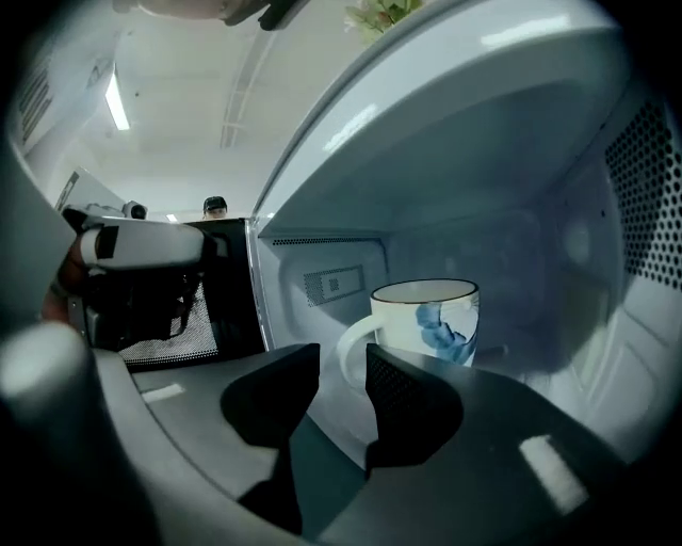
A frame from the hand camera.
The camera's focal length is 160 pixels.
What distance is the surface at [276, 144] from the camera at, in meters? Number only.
2.63
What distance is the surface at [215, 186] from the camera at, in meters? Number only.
2.36
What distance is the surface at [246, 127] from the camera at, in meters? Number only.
1.97
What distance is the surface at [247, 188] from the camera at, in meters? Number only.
2.71
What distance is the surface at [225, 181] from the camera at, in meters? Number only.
2.43
